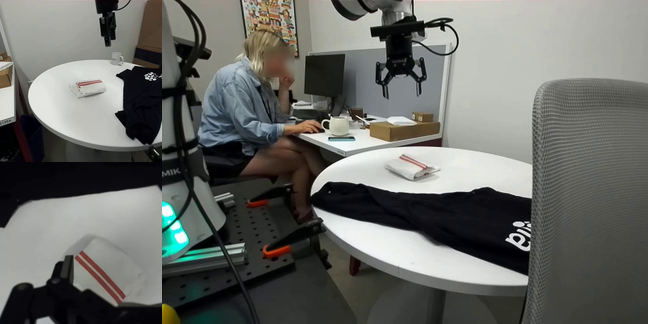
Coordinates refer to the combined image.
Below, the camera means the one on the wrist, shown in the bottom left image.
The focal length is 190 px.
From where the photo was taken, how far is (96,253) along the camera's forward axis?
1.376ft

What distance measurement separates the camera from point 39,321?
1.676ft

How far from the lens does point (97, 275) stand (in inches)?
16.23

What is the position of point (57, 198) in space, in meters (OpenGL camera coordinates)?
(-0.054, 0.105, -0.439)

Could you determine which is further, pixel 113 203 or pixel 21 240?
pixel 21 240

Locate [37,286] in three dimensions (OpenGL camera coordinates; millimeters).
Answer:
(-112, -113, -492)

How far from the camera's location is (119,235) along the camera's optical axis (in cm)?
42.4

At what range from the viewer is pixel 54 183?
0.422 metres

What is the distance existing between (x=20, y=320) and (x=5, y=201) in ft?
1.372

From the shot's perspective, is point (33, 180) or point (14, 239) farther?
point (14, 239)

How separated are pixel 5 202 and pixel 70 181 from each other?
16.7 centimetres

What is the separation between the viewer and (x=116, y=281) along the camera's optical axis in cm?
41.2

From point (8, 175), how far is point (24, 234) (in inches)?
5.58

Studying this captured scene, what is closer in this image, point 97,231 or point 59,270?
point 59,270

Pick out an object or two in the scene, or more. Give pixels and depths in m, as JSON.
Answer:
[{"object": "towel", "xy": [110, 258], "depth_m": 0.418}]

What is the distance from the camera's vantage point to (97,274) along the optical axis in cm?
41.2

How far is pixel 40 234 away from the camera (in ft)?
1.523

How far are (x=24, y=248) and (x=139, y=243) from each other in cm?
28.4
